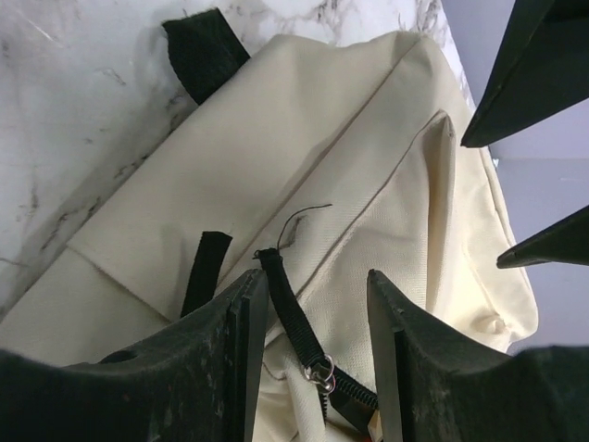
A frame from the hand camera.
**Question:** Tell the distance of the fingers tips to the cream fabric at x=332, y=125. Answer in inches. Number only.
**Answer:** 3

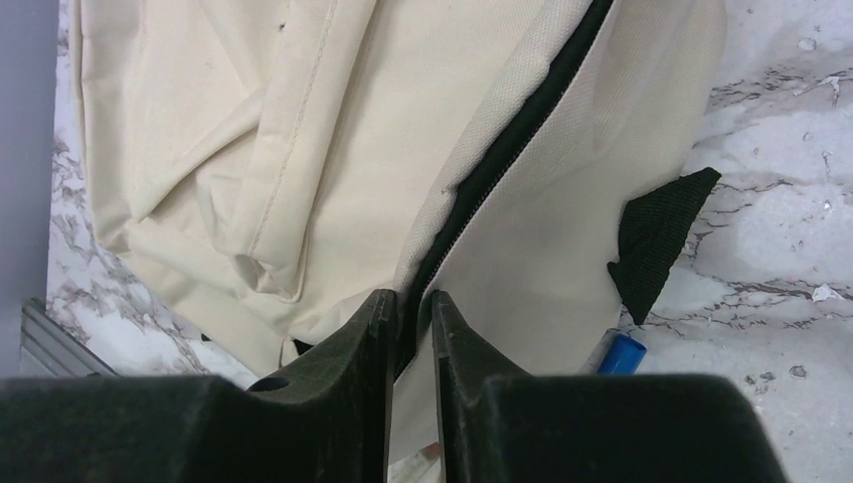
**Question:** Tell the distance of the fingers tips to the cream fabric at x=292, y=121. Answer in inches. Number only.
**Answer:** 5

